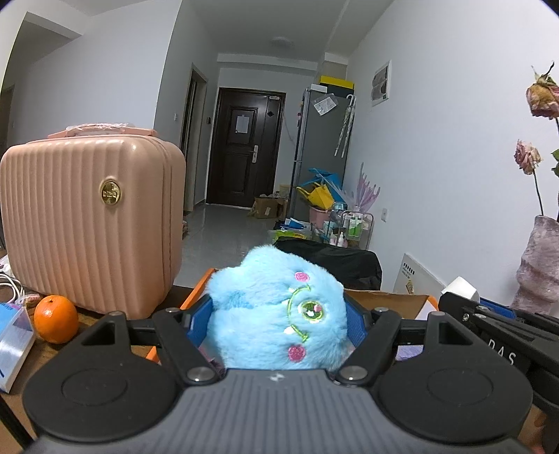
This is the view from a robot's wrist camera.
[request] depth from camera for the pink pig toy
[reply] I don't see a pink pig toy.
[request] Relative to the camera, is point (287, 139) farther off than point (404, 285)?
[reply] Yes.
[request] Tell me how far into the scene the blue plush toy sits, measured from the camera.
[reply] 0.12 metres.
